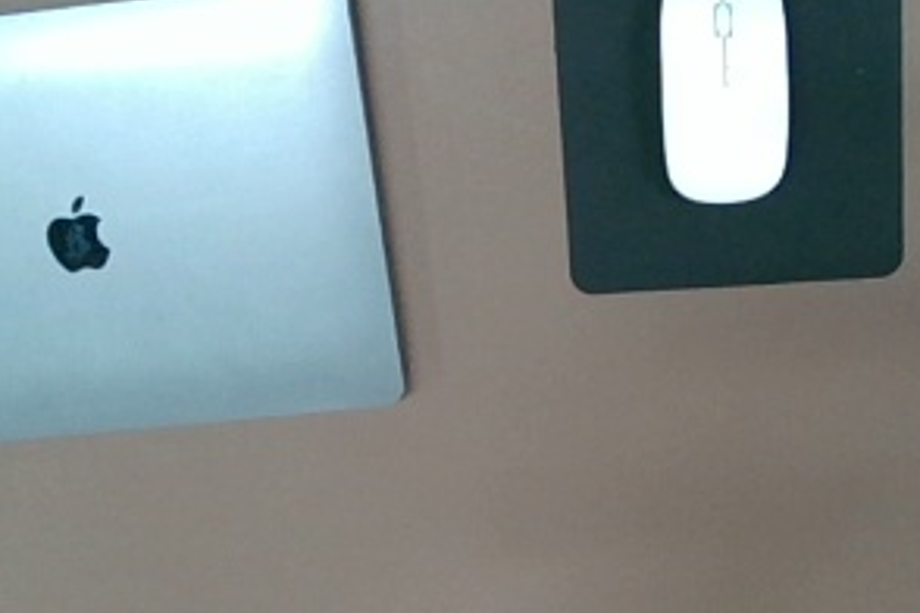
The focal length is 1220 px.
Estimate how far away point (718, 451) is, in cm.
62.8
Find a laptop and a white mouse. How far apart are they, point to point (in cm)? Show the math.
Laptop: at (89, 217), depth: about 59.8 cm
White mouse: at (721, 1), depth: about 55.1 cm
Difference across the image: about 32.0 cm
Depth difference = 59.8 - 55.1 = 4.7 cm
Straight-line distance = sqrt(difference across the image^2 + depth difference^2) = sqrt(32.0^2 + 4.7^2) = 32.3 cm
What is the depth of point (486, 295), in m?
0.61
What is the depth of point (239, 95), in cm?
58.1
